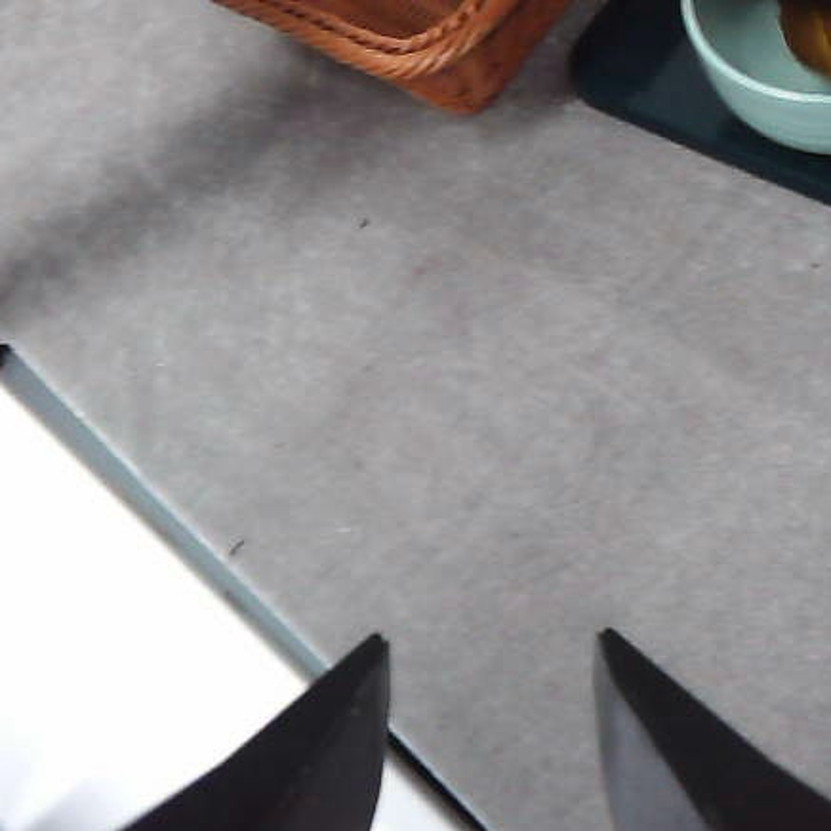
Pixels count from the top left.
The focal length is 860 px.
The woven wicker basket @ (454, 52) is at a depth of 0.335 m.
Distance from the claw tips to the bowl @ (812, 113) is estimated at 0.234 m.
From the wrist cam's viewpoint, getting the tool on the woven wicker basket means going up.
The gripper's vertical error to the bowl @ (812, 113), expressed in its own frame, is 0.074 m up.
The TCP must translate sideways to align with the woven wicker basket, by 0.013 m left.
